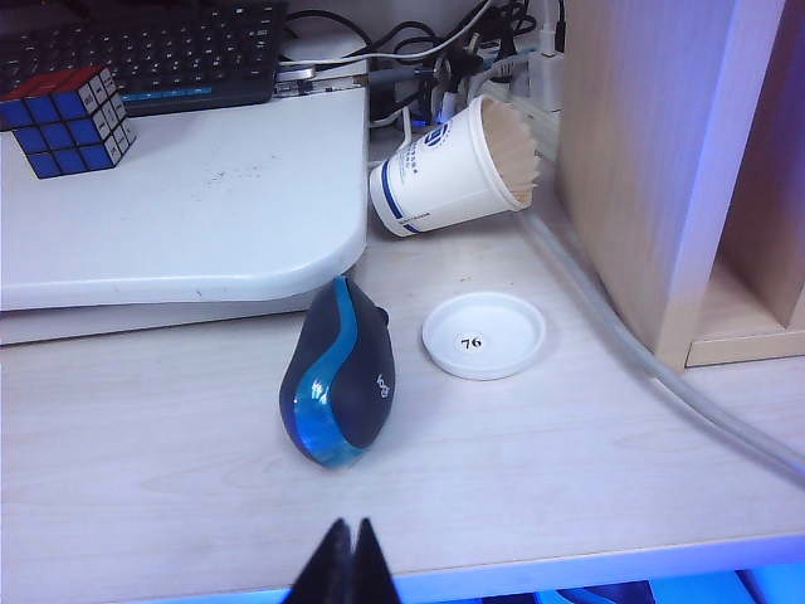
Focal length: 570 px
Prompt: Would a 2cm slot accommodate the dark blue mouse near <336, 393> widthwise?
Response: No

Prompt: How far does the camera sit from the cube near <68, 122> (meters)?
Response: 0.397m

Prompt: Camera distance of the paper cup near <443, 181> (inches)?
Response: 14.0in

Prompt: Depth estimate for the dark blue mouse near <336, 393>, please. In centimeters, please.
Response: 23.5cm

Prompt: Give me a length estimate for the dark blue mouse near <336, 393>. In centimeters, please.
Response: 8.1cm

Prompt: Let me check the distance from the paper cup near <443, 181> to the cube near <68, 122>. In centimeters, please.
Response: 26.5cm

